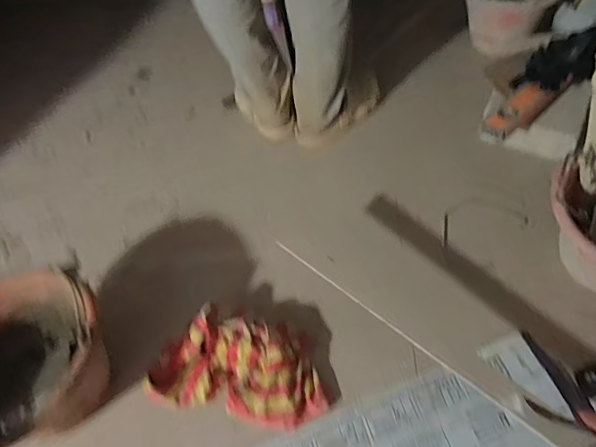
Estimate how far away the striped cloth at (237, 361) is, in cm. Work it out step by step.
Edge pixels: (152, 366), (330, 407)
Physical span ≈ 28.1 cm
Span in the image = sqrt((330 - 152)^2 + (407 - 366)^2) = 183 px
Focal length ≈ 460 px
Distance from the camera = focal length * physical span / span in the image = 460 * 28.1 / 183 = 70.6 cm
